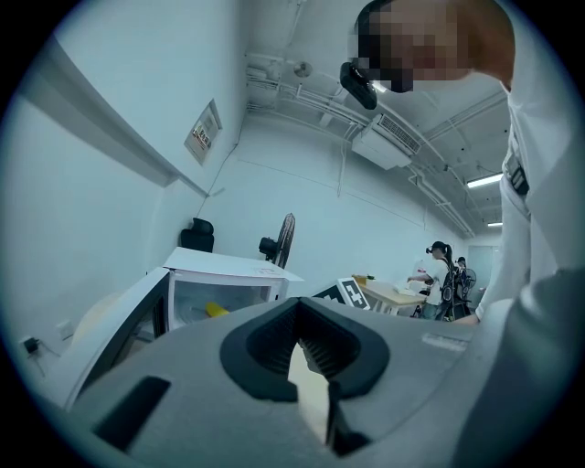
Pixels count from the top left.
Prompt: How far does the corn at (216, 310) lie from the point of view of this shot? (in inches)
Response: approx. 15.5in

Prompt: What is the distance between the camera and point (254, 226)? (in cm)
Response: approx. 182.2cm

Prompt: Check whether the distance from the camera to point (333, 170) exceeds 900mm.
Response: yes

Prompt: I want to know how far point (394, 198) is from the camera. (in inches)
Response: approx. 96.0in

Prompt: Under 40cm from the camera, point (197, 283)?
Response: no

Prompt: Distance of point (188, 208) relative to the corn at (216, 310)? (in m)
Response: approx. 1.312m

